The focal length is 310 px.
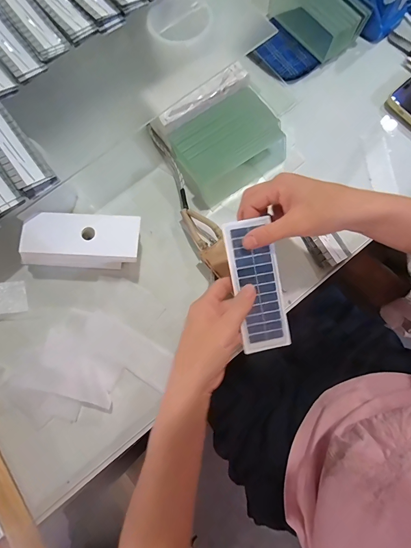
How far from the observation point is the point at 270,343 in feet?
1.105

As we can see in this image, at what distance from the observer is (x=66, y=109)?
41.2 centimetres

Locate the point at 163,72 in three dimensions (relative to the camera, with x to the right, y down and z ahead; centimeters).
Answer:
(-5.6, -27.4, 41.5)

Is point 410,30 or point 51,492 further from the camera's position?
point 410,30

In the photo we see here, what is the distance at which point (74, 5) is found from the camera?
16.17 inches

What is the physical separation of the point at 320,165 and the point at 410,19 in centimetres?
31.9

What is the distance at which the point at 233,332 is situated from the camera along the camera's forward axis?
291 mm

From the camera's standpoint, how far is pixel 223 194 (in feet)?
1.473

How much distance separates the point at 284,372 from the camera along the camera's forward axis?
517mm

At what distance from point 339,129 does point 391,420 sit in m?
0.404

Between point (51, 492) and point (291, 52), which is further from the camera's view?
point (291, 52)

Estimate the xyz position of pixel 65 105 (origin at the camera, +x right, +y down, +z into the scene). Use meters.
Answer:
(-0.184, -0.222, 0.410)

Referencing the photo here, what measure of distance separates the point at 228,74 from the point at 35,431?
53.9 cm

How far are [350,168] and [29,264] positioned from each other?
19.34 inches

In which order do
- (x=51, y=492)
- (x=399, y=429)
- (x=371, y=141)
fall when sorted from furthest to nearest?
1. (x=371, y=141)
2. (x=51, y=492)
3. (x=399, y=429)

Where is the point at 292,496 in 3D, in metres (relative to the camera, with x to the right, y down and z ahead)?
(0.118, 0.299, 0.409)

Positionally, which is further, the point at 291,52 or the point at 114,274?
the point at 291,52

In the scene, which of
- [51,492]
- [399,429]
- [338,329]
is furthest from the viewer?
[338,329]

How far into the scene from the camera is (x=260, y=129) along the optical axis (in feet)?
1.385

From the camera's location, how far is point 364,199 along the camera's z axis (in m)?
0.294

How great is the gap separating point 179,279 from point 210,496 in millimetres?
988

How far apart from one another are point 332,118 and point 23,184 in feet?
1.462

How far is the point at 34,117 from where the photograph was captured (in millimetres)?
401
